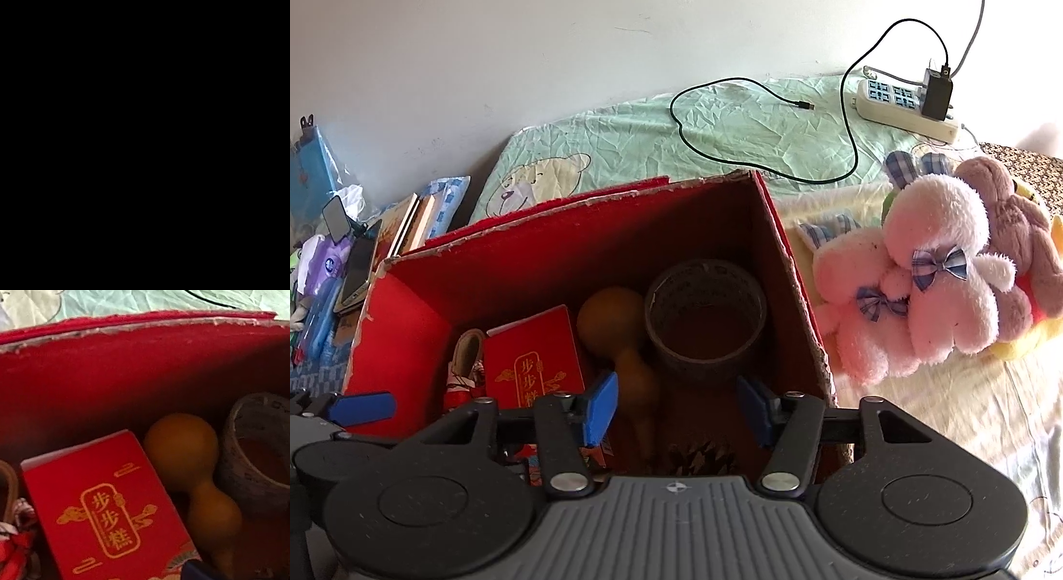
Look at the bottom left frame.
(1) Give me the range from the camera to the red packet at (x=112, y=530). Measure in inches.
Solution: 8.1 inches
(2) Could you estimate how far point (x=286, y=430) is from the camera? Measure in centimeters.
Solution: 27.9 centimeters
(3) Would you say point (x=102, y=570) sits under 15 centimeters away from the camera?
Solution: no
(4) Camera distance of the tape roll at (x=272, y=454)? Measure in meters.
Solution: 0.294 meters
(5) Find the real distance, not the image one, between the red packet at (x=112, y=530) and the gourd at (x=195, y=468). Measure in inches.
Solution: 2.9 inches
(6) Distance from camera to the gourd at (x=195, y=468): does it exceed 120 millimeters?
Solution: yes
